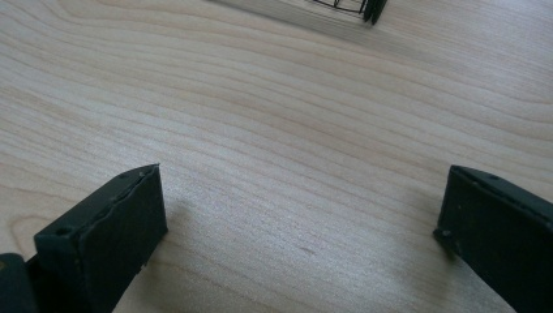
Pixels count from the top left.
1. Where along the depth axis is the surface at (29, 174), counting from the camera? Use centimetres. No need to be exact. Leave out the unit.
11
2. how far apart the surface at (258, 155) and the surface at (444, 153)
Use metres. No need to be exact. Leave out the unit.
0.07
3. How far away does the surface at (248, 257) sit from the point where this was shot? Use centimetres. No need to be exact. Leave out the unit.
9
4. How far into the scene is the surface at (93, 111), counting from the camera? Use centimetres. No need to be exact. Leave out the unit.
12
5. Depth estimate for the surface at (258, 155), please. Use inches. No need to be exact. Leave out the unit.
4
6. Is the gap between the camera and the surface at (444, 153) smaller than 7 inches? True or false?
True.
